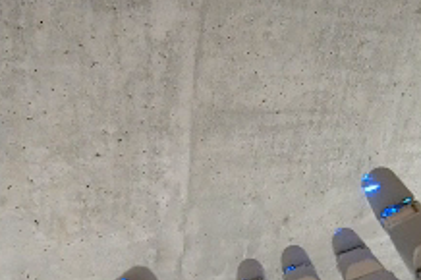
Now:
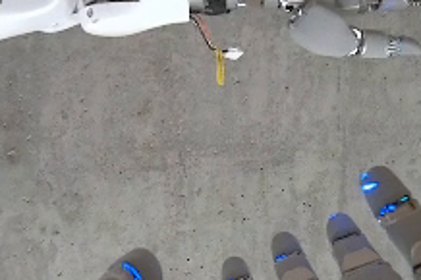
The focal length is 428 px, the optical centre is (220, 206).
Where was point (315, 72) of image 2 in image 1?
out of view
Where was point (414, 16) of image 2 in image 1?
out of view
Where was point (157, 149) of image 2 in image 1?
out of view
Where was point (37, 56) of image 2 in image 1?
out of view
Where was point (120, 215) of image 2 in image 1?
out of view
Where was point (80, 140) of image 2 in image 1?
out of view
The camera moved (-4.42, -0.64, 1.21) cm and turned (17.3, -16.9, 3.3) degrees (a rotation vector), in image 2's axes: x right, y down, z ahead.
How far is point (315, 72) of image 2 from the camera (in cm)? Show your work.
In image 1: out of view, so can't triangulate
Depth by eye: about 92.0 cm
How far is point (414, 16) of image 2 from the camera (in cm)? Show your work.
In image 1: out of view, so can't triangulate
Depth by eye: about 94.3 cm
